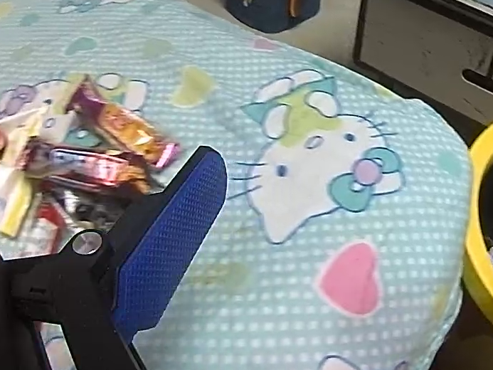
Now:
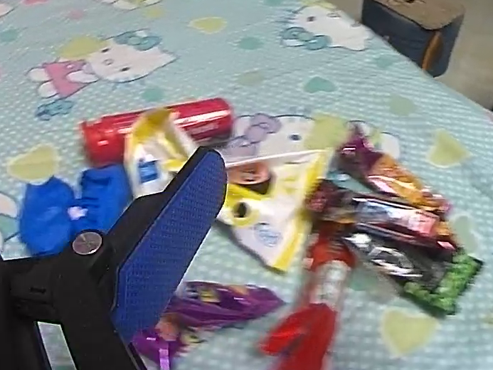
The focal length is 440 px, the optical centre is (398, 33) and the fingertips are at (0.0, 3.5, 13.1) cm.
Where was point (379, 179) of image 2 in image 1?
[105, 130]
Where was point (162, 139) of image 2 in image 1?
out of view
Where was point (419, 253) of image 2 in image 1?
[114, 204]
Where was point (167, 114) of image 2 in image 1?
out of view
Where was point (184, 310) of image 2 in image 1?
out of view
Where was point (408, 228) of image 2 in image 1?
[90, 176]
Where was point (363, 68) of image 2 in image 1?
[128, 19]
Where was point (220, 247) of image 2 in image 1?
out of view
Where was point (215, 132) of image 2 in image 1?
out of view
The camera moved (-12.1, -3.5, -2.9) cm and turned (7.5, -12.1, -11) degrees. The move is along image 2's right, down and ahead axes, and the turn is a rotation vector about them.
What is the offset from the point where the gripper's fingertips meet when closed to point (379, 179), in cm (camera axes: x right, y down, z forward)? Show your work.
Match in image 1: (105, 130)
Lens distortion: too large to triangulate
Depth ≈ 26.4 cm
Right of the camera ≈ -1.2 cm
Down from the camera ≈ 9.1 cm
From the fingertips = (right, down, depth) - fingertips = (-1.2, 9.1, 26.4) - (0.0, 3.5, 13.1) = (-1.2, 5.6, 13.3) cm
Would the fingertips close on that exact spot? no
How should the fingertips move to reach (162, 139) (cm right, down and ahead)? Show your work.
Match in image 1: out of view, so can't triangulate
Depth ≈ 21.2 cm
Right of the camera ≈ -13.0 cm
Down from the camera ≈ 5.8 cm
From the fingertips = (right, down, depth) - fingertips = (-13.0, 5.8, 21.2) - (0.0, 3.5, 13.1) = (-13.0, 2.3, 8.1) cm
Would the fingertips close on that exact spot? no
